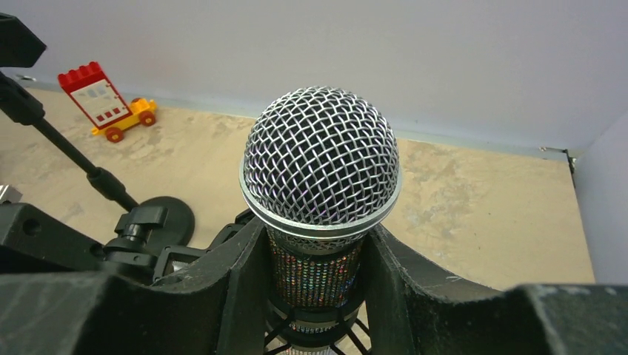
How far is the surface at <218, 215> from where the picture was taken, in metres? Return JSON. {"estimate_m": 0.490}
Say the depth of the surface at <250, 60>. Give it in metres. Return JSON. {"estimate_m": 0.544}
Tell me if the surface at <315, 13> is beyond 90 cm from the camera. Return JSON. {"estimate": false}
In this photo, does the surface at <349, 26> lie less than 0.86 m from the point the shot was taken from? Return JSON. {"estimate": true}
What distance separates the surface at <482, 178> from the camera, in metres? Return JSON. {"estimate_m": 0.498}
